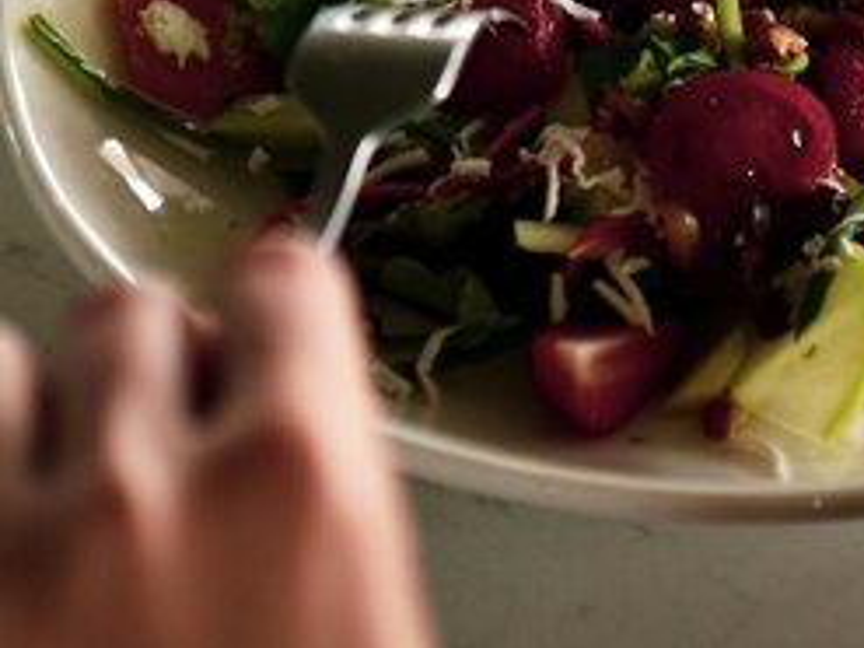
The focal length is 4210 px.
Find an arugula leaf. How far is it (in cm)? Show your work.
Position in the image: (166, 120)
Edges: (22, 29), (316, 152)
Size in pixels = √((316 - 22)² + (152 - 29)²) = 319 px
Real size ≈ 5.8 cm
Depth = focal length · real size / size in pixels = 4210 · 5.8 / 319 = 76.5 cm
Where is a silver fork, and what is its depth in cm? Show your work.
Position in the image: (372, 89)
Edges: (306, 225), (421, 8)
Size in pixels = √((421 - 306)² + (225 - 8)²) = 246 px
Real size ≈ 4.2 cm
Depth = focal length · real size / size in pixels = 4210 · 4.2 / 246 = 71.9 cm
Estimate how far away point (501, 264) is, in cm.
74.2
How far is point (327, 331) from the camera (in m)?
0.591
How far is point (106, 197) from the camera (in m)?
0.744
